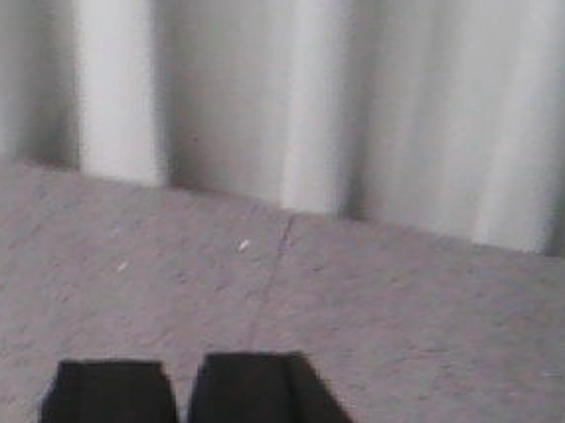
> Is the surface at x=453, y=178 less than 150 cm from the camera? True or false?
true
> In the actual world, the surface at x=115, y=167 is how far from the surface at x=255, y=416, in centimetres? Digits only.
63.2
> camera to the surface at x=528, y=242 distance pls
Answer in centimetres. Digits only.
68.5
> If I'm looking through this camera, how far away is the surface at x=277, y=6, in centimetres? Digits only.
65.0
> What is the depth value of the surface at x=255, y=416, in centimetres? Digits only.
10.1
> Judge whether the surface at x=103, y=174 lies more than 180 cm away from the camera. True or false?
false
